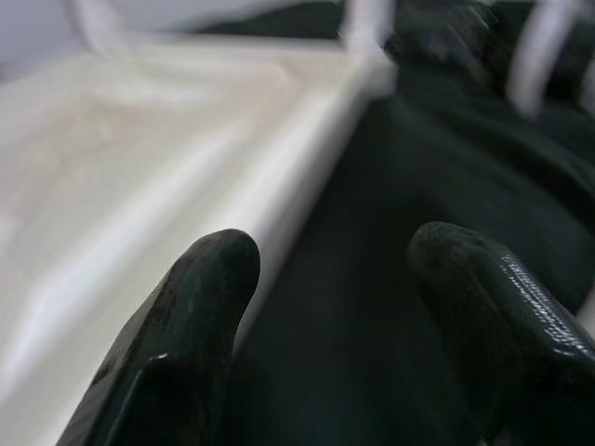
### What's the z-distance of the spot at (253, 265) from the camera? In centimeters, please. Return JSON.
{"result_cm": 9.7}

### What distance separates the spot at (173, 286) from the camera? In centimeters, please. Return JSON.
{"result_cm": 6.9}

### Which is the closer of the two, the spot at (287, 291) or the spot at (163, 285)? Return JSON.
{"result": "spot at (163, 285)"}

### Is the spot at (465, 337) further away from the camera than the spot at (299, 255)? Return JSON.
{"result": false}

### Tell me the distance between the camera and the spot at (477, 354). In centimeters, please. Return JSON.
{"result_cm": 6.8}

